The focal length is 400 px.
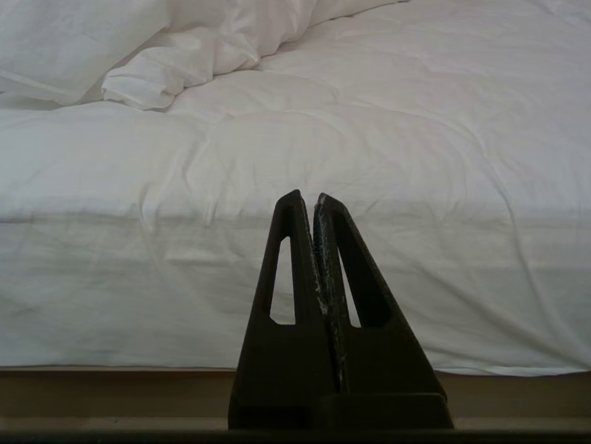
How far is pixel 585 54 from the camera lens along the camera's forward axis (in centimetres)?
65.7

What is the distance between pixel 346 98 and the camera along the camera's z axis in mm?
527

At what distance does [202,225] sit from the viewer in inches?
15.41

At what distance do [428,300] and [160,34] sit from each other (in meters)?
0.46

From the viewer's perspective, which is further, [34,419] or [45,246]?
[34,419]

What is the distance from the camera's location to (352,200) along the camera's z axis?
0.39m

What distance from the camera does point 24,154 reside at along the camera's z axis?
1.369 feet

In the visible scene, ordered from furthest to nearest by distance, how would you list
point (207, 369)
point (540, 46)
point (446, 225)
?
point (540, 46)
point (207, 369)
point (446, 225)

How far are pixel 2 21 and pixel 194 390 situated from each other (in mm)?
627

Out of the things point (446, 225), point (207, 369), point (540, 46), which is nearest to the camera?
point (446, 225)

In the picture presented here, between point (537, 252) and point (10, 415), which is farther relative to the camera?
point (10, 415)

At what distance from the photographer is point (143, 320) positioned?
1.469 feet

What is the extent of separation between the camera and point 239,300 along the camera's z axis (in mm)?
434

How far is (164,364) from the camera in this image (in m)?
0.48

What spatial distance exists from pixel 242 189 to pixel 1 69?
306 millimetres

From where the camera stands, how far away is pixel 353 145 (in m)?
0.42

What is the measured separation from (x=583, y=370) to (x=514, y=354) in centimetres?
9.9

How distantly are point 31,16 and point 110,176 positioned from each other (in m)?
0.21

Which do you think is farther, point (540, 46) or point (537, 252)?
point (540, 46)

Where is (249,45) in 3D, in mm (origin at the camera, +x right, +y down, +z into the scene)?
(-71, -262, 594)

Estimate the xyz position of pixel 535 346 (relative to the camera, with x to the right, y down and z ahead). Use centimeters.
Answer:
(27.5, 14.3, 46.4)

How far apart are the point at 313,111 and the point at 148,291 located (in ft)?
0.92

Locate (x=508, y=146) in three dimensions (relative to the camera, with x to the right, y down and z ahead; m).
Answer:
(0.228, -0.081, 0.436)
